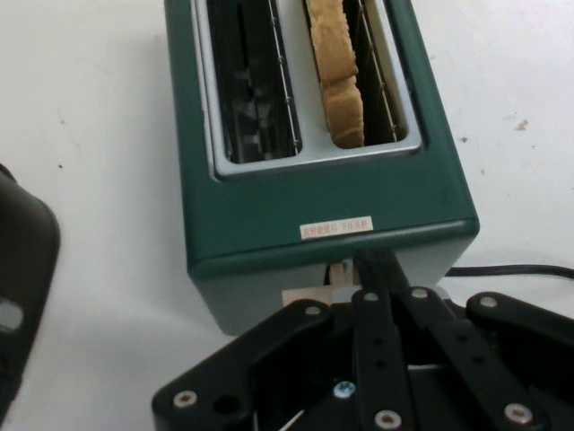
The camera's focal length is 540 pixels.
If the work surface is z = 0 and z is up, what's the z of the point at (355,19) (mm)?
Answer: Roughly 133 mm.
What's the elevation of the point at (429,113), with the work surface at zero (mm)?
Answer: Roughly 153 mm.
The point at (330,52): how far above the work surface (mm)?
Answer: Roughly 191 mm.
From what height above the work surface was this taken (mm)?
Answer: Roughly 362 mm.
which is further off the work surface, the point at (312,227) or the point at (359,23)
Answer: The point at (312,227).
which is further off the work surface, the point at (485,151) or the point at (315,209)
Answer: The point at (315,209).
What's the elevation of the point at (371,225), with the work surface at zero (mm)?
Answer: Roughly 156 mm.
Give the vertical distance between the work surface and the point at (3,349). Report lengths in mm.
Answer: Roughly 31 mm.
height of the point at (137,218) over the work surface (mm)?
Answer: Roughly 0 mm.
